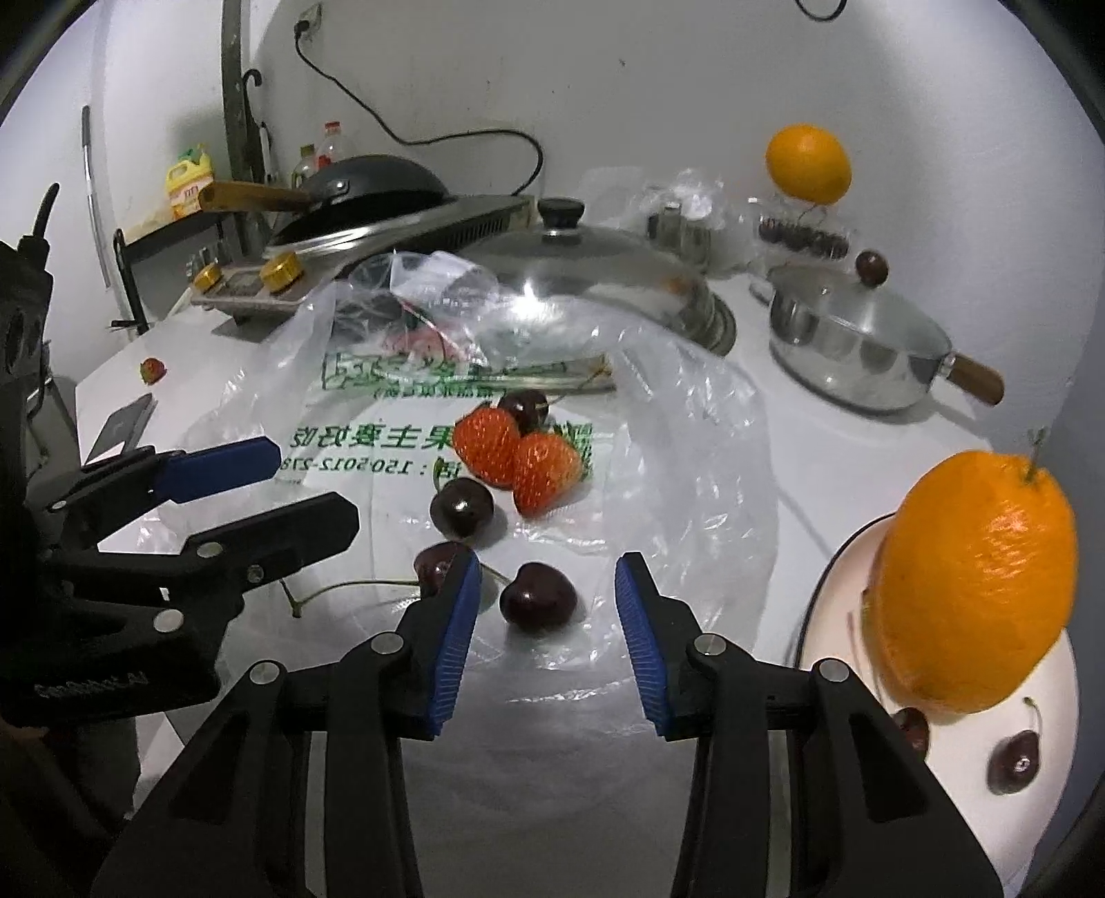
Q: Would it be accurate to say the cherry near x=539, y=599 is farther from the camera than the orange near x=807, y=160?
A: no
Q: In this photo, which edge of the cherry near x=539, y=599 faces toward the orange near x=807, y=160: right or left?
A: right
